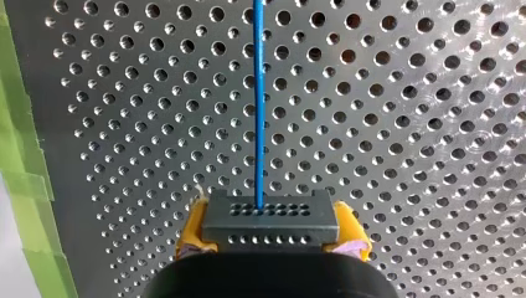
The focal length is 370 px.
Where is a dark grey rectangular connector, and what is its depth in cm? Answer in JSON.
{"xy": [294, 225], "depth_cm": 11.0}
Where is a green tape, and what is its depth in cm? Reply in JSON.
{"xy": [22, 162], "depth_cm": 30.5}
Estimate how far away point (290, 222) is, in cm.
11.1
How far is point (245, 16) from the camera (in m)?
0.22
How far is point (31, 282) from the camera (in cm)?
38.9
